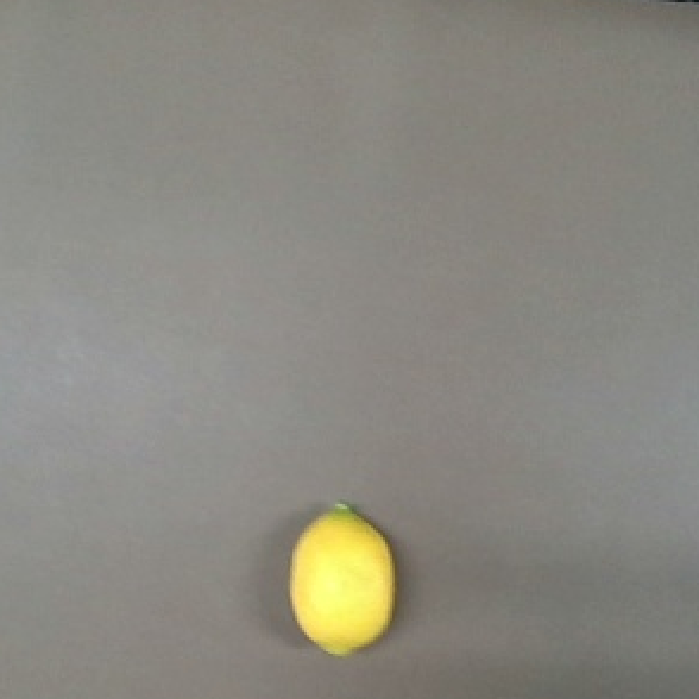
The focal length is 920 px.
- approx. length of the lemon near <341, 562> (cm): 9
